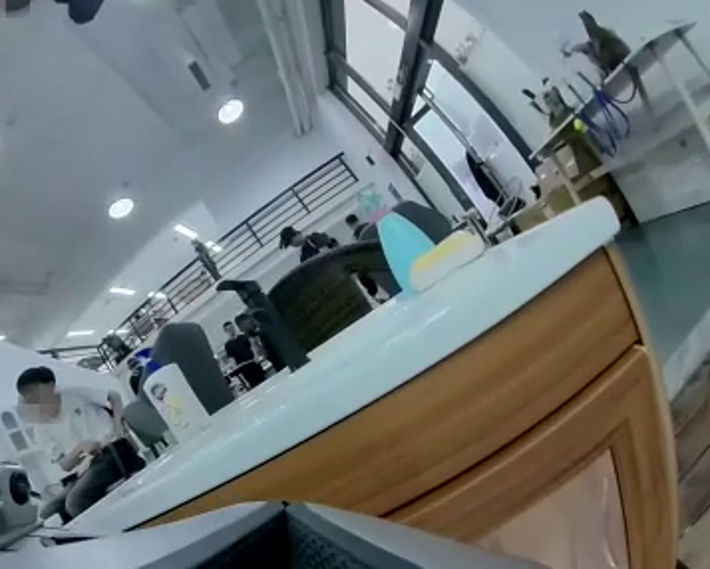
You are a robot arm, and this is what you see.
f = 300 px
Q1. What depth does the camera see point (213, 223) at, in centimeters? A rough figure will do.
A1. It's roughly 583 cm from the lens.

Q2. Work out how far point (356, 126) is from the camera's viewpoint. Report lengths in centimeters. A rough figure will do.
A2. Its depth is about 562 cm.

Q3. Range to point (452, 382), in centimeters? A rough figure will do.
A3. About 17 cm.

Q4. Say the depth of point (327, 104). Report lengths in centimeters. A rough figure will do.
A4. Roughly 564 cm.

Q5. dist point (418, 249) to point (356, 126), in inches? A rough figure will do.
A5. About 233 in, straight-line.

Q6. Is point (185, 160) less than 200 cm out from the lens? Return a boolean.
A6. False

